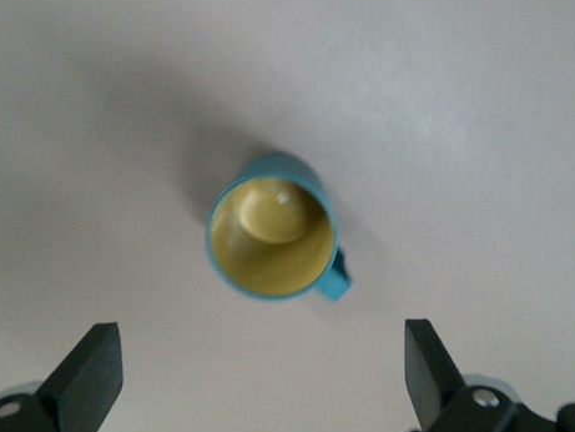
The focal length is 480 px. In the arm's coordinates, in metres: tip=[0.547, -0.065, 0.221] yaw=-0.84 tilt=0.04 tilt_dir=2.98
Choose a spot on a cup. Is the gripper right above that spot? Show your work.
Cup: pixel (271, 226)
Where the gripper would land: (285, 195)
Gap right in the image ≈ -0.011 m
Gap up in the image ≈ -0.023 m
Image right, in the arm's axes = (cos(yaw), sin(yaw)) = (cos(-0.84), sin(-0.84)) = (0.667, -0.745)
Image up, in the arm's axes = (-sin(yaw), cos(yaw)) = (0.745, 0.667)
Move = gap right × image right + gap up × image up = -0.011 × (0.667, -0.745) + (-0.023) × (0.745, 0.667) = (-0.024, -0.007) m
Goal = tip + move = (0.547, -0.065) + (-0.024, -0.007) = (0.523, -0.072) m
Length of the move = √((-0.024)² + (-0.007)²) = 0.025 m
Lined up (within 0.02 m)? 0.025 ≥ 0.02, so no
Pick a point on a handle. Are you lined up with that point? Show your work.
Handle: pixel (334, 282)
Where the gripper would land: (285, 195)
Gap right in the image ≈ 0.033 m
Gap up in the image ≈ -0.041 m
Image right, in the arm's axes = (cos(yaw), sin(yaw)) = (cos(-0.84), sin(-0.84)) = (0.667, -0.745)
Image up, in the arm's axes = (-sin(yaw), cos(yaw)) = (0.745, 0.667)
Move = gap right × image right + gap up × image up = 0.033 × (0.667, -0.745) + (-0.041) × (0.745, 0.667) = (-0.009, -0.052) m
Goal = tip + move = (0.547, -0.065) + (-0.009, -0.052) = (0.538, -0.117) m
Length of the move = √((-0.009)² + (-0.052)²) = 0.053 m
Lined up (within 0.02 m)? 0.053 ≥ 0.02, so no
